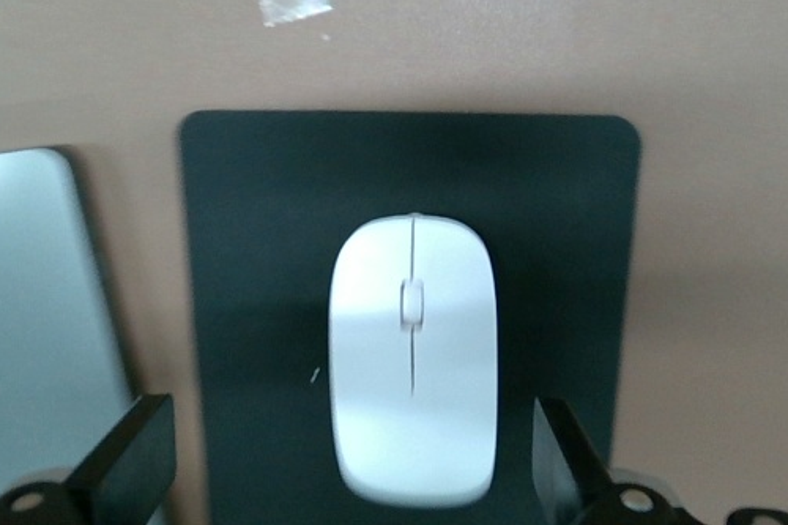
> Is the mouse at (413, 353) left or right of the robot hand?
Right.
> How far in front of the end effector tip, along its axis, is the mouse at (413, 353)? (in cm) Roughly is fine. Say it as you would aloud.
Five centimetres.
